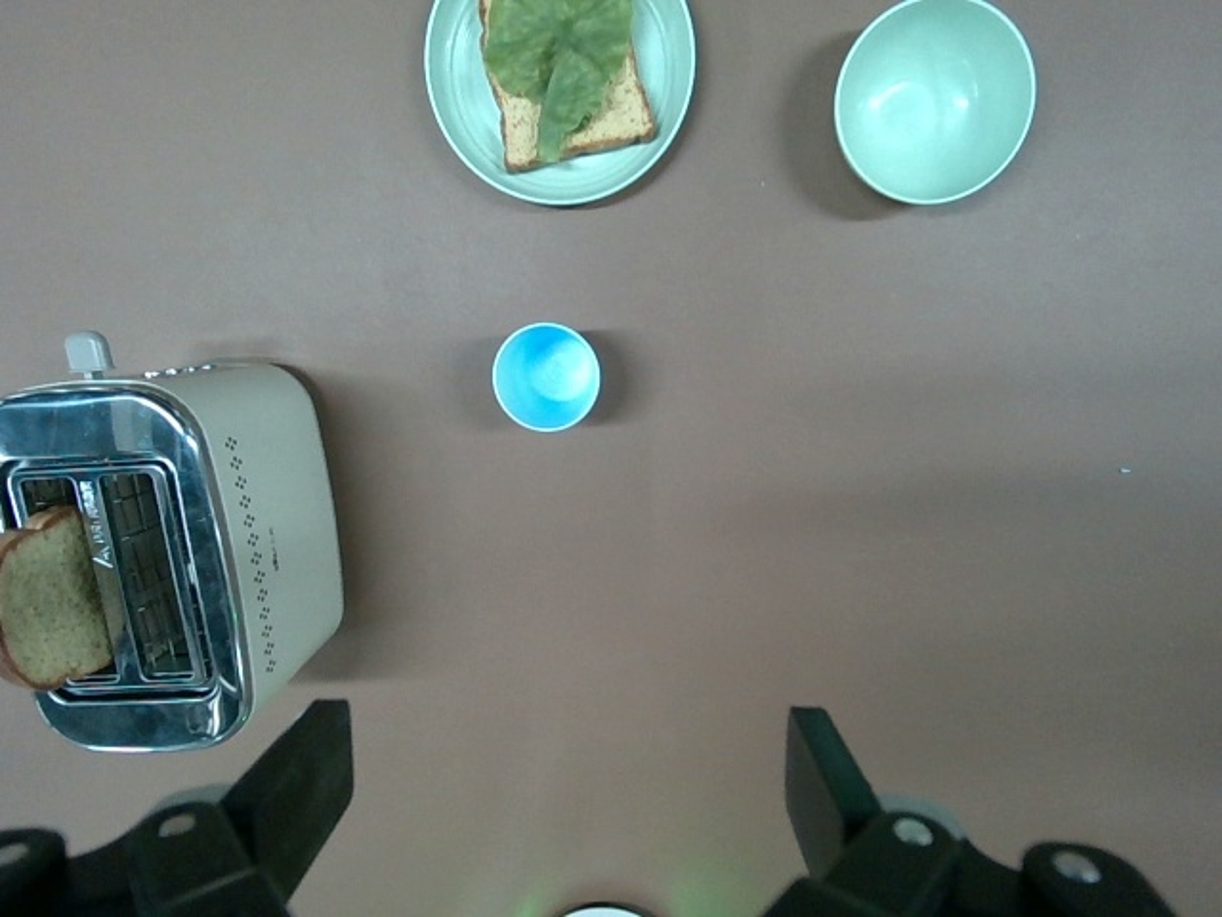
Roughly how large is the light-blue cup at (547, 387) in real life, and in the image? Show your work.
Physical span ≈ 8.3 cm
Opposite edges: (547, 323), (547, 430)
Apparent span = 430 - 323 = 107 px
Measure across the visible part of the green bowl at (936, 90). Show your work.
Physical span ≈ 13.3 cm
Opposite edges: (835, 102), (1033, 102)
Apparent span = 1033 - 835 = 198 px
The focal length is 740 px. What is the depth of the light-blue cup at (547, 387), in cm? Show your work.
Distance = focal length · physical span / apparent span = 740 · 8.3 / 107 = 57.4 cm
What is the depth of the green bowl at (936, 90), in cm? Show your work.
Distance = focal length · physical span / apparent span = 740 · 13.3 / 198 = 49.7 cm
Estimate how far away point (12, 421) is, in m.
0.441
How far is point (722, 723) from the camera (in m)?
0.664
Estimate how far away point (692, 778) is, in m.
0.677
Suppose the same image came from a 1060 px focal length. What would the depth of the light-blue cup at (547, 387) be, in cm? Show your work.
Distance = focal length · physical span / apparent span = 1060 · 8.3 / 107 = 82.2 cm
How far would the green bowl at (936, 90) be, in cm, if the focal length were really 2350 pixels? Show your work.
Distance = focal length · physical span / apparent span = 2350 · 13.3 / 198 = 157.9 cm
